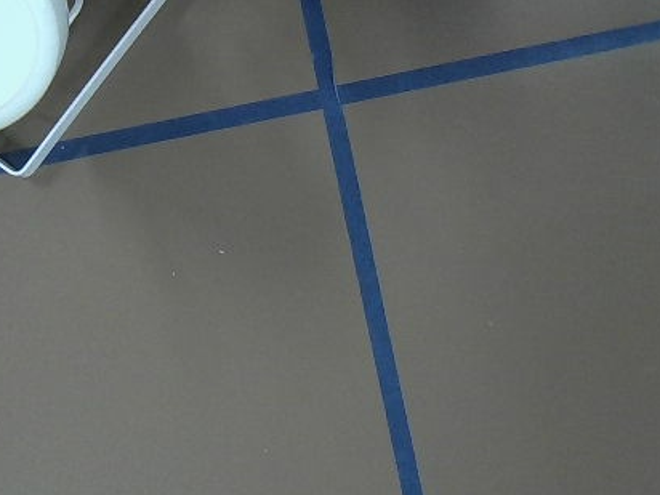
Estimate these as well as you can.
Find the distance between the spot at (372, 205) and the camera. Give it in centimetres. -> approximately 36.8 centimetres
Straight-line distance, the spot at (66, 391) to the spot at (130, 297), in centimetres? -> approximately 5.5 centimetres
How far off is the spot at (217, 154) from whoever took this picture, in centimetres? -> approximately 35.8 centimetres
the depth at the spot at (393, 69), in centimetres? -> approximately 36.7 centimetres
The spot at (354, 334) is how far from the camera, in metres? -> approximately 0.369 metres
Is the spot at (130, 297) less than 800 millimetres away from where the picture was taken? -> yes
